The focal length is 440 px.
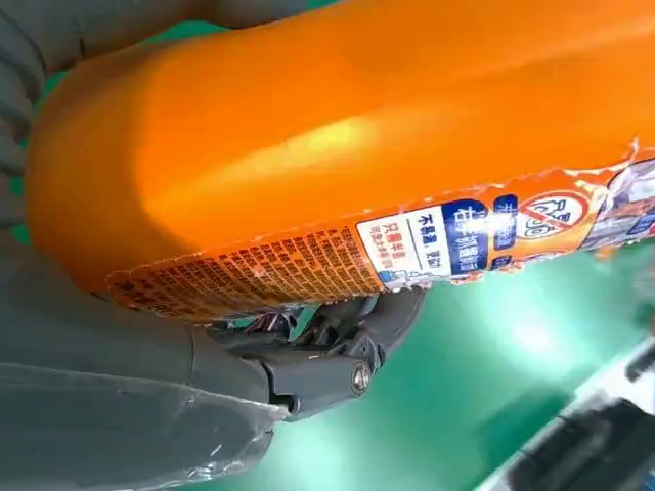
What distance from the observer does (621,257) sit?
483 millimetres

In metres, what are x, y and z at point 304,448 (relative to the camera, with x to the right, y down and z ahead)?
(-0.020, 0.175, 0.379)

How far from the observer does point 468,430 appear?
536mm

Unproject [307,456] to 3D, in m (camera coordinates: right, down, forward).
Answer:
(-0.018, 0.187, 0.389)

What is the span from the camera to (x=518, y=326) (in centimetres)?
45.4

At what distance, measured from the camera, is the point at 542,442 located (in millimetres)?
675

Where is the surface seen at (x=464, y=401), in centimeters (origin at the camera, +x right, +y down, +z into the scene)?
(15.2, 17.3, 48.8)

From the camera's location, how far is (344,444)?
1.335 ft

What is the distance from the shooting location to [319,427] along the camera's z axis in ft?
1.22

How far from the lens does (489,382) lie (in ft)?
1.62

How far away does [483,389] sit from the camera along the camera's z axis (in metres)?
0.50

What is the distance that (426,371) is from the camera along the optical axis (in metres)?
0.41
